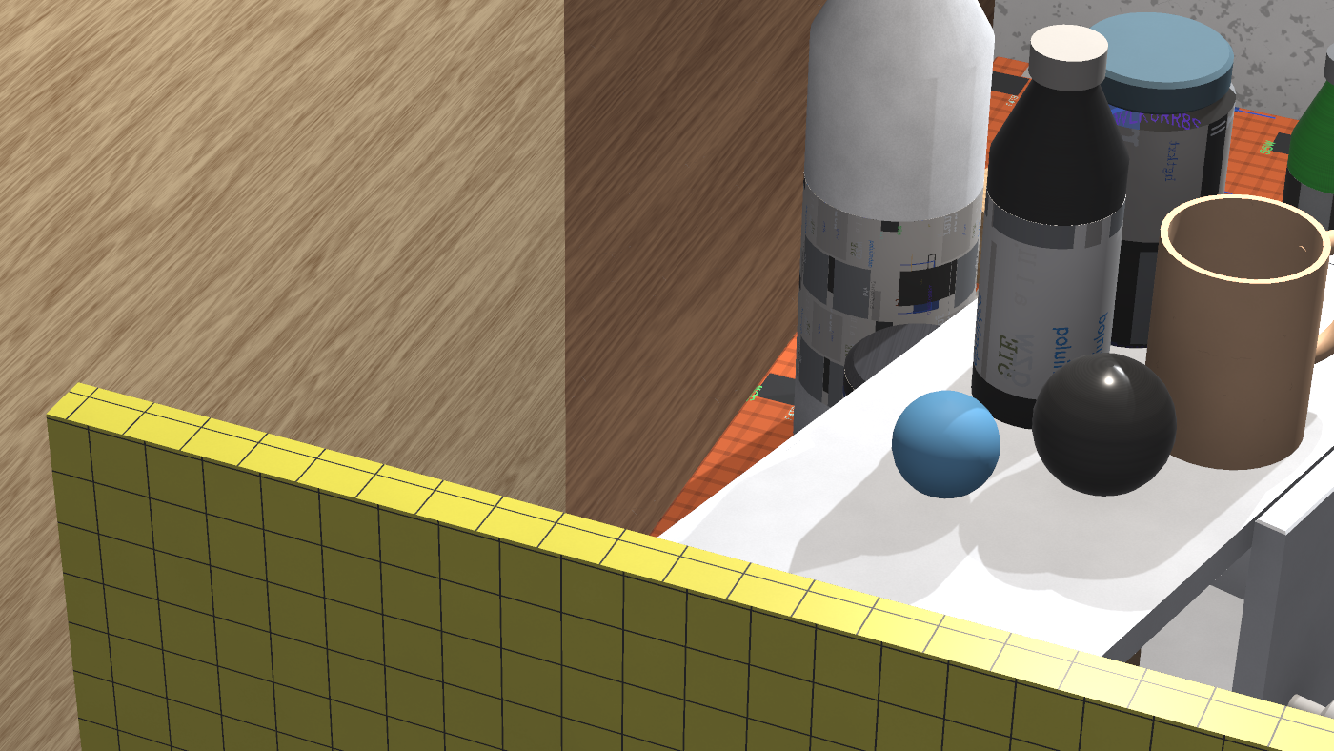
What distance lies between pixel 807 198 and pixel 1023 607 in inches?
16.28

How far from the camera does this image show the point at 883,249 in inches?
65.12

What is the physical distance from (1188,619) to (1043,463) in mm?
288

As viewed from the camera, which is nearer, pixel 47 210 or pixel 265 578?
pixel 265 578

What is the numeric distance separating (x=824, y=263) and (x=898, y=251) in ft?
0.14

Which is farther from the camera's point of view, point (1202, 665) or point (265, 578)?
point (1202, 665)

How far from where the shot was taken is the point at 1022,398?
139.7 cm

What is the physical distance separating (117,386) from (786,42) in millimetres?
2201

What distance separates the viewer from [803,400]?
1735 mm

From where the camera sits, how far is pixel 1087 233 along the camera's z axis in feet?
4.44

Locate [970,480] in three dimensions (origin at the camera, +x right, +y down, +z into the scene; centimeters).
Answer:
(11.8, 4.1, 134.3)

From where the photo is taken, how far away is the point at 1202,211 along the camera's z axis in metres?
1.39

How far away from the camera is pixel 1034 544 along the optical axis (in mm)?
1339

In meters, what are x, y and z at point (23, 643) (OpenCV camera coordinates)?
(-0.327, 0.136, 1.748)

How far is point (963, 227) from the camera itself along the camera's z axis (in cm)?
166.4

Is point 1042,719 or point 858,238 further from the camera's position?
point 858,238

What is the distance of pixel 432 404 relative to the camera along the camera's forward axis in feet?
7.14
